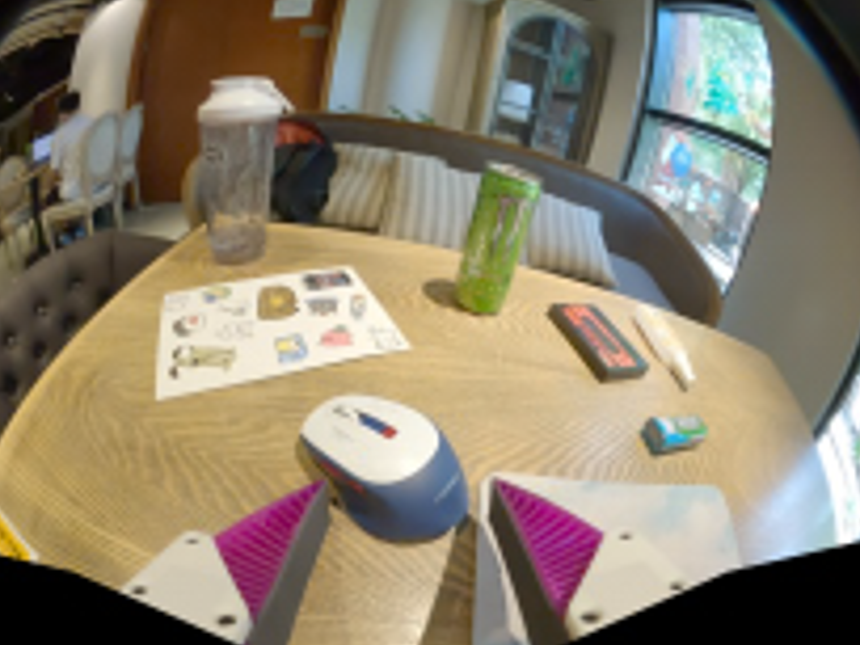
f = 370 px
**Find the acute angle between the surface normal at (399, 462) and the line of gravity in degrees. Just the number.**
4

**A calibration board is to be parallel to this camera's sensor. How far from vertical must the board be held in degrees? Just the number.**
34

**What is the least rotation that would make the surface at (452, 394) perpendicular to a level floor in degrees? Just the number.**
90

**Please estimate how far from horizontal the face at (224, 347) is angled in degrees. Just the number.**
0

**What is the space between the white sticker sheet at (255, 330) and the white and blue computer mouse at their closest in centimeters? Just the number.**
6.2

